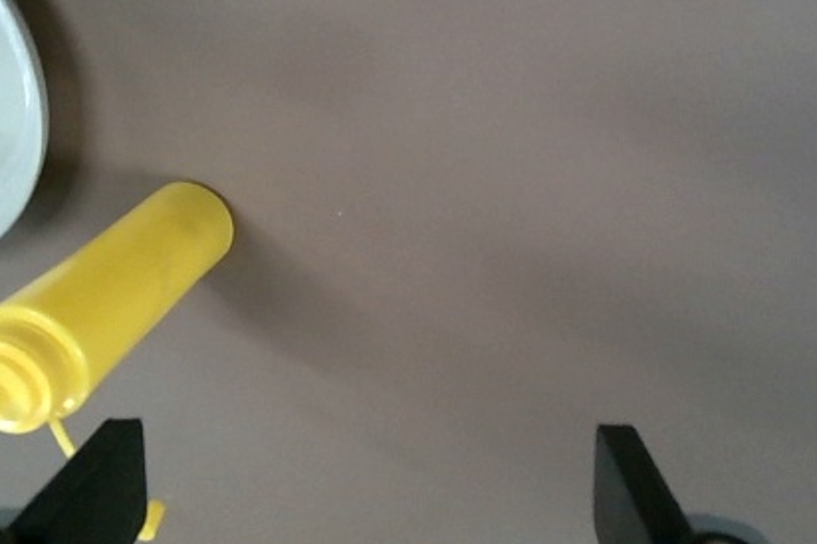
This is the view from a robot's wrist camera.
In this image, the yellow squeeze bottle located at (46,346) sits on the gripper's left.
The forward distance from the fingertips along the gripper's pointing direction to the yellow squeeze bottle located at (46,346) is 0.103 m.
